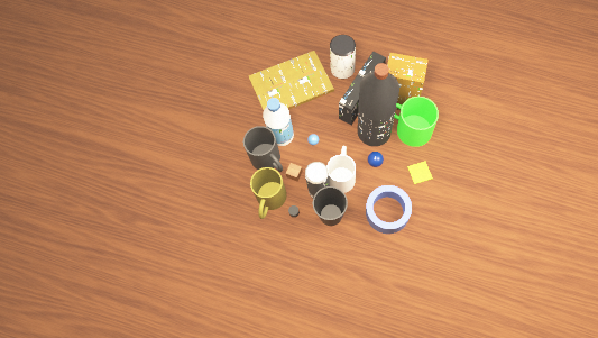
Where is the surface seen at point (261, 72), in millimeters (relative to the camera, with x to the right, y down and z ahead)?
(-99, -261, 1443)

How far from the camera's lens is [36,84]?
1.50 metres

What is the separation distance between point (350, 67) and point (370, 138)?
0.683ft

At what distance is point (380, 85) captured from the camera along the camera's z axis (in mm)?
1106

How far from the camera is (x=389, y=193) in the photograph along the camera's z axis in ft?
4.20

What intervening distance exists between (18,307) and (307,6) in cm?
105.0

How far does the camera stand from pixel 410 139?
131.7 cm

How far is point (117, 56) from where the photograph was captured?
1.51m

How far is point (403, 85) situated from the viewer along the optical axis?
1.26 metres

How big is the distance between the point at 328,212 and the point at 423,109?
0.35m

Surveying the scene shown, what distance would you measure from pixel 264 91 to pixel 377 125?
349mm

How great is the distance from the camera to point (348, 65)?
1.37 m

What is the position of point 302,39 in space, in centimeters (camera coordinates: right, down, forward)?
(1.0, -36.3, 148.6)

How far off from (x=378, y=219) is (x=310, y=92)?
39.3 cm

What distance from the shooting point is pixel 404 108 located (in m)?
1.31

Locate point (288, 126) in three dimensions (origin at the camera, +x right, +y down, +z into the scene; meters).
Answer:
(-0.024, -0.104, 1.301)

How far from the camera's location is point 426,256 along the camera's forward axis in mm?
1253
